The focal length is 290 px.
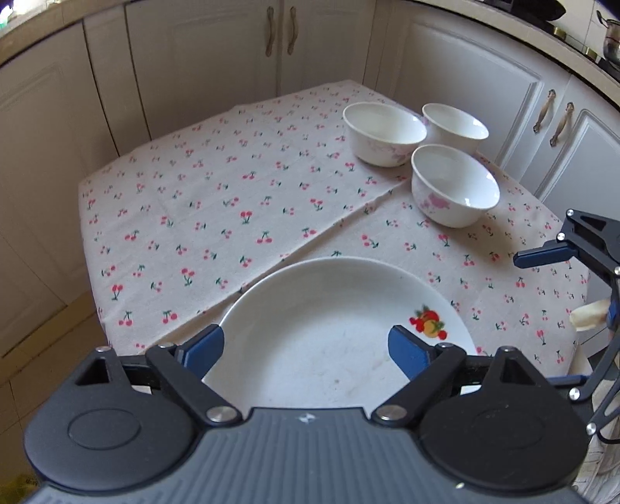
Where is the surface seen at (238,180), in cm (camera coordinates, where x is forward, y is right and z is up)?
(31.9, -7.9, 9.3)

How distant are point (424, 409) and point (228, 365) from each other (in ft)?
0.46

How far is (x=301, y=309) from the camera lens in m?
0.21

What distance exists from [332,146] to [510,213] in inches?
10.47

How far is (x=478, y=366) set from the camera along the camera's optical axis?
0.284ft

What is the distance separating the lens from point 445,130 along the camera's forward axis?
33.3cm

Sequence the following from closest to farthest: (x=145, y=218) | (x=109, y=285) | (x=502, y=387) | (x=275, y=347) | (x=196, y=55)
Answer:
1. (x=502, y=387)
2. (x=275, y=347)
3. (x=109, y=285)
4. (x=145, y=218)
5. (x=196, y=55)

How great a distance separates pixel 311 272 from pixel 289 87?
72.8 cm

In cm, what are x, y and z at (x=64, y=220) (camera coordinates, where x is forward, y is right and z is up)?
(50.9, -58.5, 9.8)

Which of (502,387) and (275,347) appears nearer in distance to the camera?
(502,387)

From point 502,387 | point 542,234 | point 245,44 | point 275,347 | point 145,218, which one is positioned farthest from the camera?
point 245,44

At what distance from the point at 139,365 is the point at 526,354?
0.984ft

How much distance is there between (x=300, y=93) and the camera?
1.542ft

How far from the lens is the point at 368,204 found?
297mm

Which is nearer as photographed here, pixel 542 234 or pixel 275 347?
pixel 275 347

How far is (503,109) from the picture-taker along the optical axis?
0.58 metres

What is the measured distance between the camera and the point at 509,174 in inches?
26.28

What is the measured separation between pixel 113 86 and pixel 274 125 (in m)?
0.38

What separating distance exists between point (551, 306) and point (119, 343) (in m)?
0.44

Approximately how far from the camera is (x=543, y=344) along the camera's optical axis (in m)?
0.21

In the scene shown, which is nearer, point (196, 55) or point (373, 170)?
point (373, 170)

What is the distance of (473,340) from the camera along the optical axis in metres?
0.22

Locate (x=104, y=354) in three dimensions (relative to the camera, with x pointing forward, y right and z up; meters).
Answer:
(0.086, -0.077, -0.036)
